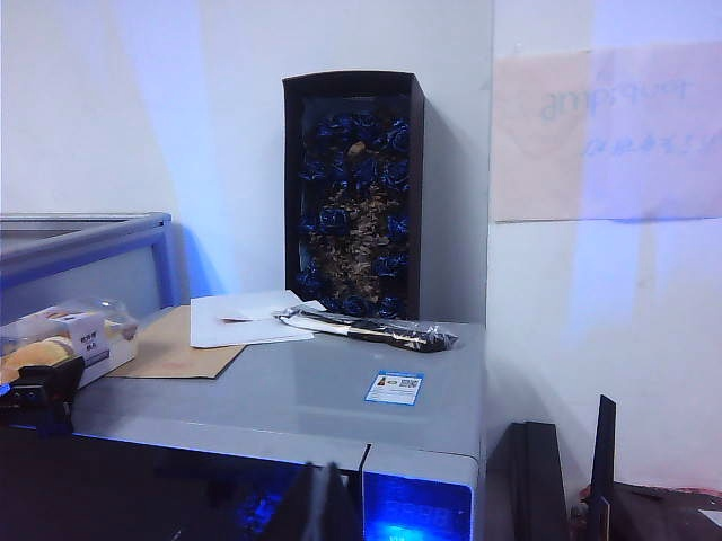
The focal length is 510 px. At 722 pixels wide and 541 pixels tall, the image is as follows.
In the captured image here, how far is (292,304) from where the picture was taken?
72.0 centimetres

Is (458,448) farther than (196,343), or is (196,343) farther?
(196,343)

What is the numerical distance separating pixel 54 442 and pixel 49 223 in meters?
0.781

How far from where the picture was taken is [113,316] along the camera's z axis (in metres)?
0.530

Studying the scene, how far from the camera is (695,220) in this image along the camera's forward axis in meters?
0.665

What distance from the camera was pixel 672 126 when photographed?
25.39 inches

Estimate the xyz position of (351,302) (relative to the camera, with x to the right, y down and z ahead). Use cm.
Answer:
(-2.6, 5.4, 82.5)

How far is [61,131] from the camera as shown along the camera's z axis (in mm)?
1053

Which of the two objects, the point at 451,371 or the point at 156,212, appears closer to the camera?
the point at 451,371

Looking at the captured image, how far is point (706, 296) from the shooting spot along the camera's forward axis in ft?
2.247

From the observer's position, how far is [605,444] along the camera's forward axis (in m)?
0.518

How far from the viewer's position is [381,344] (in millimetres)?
583

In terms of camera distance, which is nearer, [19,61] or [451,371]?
[451,371]

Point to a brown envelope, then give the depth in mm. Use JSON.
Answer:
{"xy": [175, 344], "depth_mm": 592}

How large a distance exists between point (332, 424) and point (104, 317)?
26.2 cm

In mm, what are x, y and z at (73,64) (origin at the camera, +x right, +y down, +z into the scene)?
(-577, -402, 1012)

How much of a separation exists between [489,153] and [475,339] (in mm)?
273

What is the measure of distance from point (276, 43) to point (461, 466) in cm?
80.6
